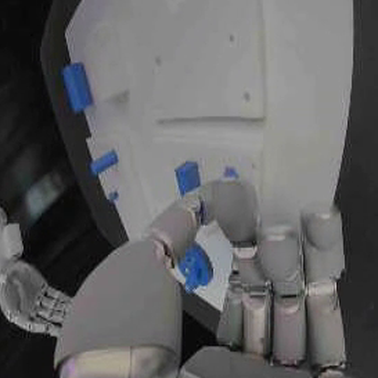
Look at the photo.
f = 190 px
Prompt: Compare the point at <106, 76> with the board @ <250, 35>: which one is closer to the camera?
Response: board @ <250, 35>

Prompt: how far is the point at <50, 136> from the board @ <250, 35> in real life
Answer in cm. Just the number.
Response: 75.5

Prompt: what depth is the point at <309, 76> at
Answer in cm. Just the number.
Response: 8.6

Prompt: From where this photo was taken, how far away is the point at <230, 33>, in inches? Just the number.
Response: 4.0

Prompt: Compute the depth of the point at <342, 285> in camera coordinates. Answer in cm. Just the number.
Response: 10.8

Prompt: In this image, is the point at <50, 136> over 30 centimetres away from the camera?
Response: Yes.

